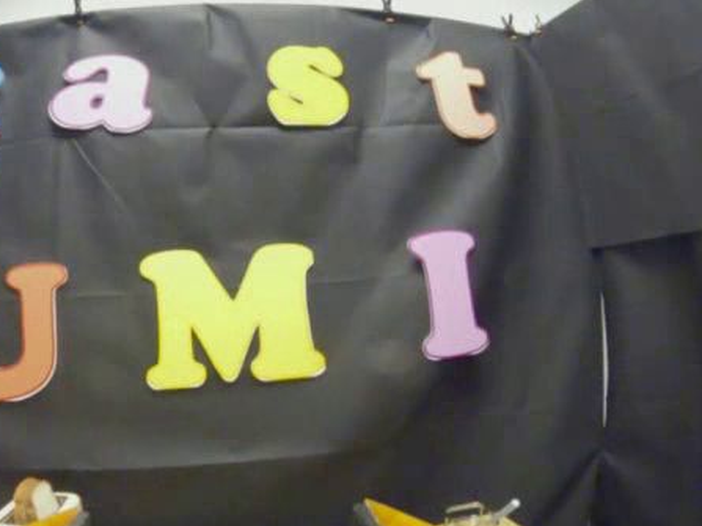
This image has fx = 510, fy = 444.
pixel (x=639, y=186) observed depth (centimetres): 109.8
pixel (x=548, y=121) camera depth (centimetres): 130.1
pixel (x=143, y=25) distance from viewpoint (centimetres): 105.9
